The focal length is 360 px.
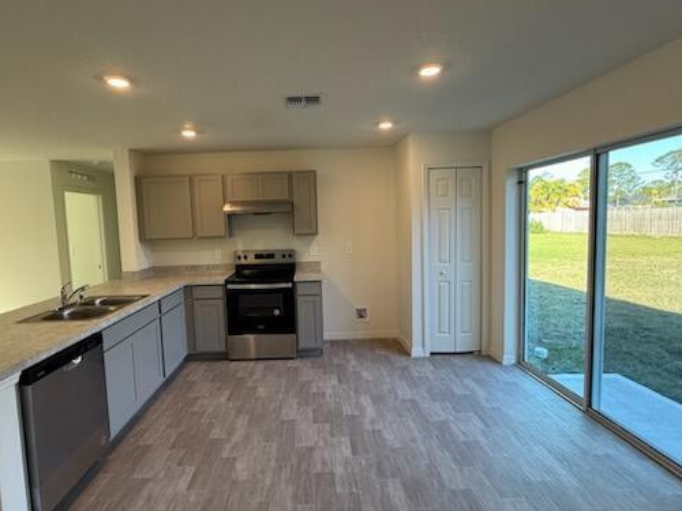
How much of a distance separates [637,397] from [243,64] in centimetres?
335

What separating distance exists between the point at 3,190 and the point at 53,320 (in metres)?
3.50

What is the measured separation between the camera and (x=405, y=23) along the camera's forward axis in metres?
1.65

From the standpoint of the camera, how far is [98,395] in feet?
7.16

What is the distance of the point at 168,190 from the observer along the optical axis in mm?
4069

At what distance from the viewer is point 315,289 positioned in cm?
405

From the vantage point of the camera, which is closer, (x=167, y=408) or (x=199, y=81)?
(x=199, y=81)

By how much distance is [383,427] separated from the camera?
2702mm

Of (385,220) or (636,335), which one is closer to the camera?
(636,335)

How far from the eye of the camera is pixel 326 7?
148 cm

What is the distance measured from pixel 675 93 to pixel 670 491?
2.14 m

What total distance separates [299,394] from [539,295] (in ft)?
8.00

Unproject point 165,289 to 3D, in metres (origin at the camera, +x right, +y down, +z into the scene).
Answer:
(-1.72, 0.33, 3.35)

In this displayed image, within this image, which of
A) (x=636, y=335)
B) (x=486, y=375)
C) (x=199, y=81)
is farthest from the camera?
(x=486, y=375)

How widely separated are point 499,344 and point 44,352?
3.89 metres

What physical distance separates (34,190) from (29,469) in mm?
4230

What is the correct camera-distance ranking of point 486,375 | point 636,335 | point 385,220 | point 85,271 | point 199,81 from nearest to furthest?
point 199,81 < point 636,335 < point 486,375 < point 385,220 < point 85,271

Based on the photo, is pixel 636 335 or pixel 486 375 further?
pixel 486 375

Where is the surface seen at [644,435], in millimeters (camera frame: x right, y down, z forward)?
(1947, 1167, 2553)

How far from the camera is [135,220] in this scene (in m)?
4.03

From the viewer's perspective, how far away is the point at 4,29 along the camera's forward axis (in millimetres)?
1421

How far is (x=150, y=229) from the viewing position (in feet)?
13.4

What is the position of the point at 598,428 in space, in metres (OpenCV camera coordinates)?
(1.80, 1.23, 2.75)
